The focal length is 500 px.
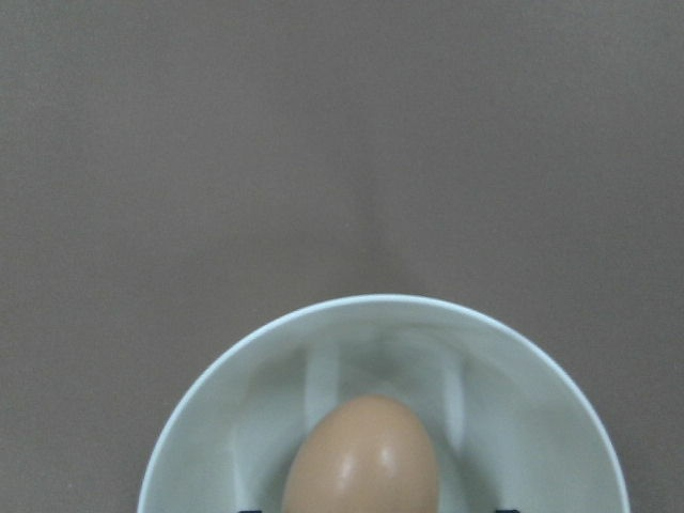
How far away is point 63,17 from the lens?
172mm

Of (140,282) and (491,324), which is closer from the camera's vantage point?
(491,324)

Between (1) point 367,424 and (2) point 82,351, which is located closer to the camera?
(1) point 367,424

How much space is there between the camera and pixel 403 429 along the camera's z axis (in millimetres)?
139

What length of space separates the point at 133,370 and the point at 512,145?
0.15m

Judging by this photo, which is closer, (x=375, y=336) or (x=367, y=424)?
(x=367, y=424)

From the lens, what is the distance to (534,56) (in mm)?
172

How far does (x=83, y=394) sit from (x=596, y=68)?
0.685 feet

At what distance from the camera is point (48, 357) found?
168 millimetres

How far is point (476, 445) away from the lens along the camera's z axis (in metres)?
0.16

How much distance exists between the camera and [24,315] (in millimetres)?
169

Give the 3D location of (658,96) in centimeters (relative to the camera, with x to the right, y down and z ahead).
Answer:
(11.0, -5.7, 17.2)

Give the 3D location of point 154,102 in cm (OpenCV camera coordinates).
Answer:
(-6.5, -5.4, 17.1)

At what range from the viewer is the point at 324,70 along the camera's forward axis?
0.17 m

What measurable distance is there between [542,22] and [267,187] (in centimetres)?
11.1

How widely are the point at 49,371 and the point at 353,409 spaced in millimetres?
105

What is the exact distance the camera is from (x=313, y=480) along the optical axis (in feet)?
0.44
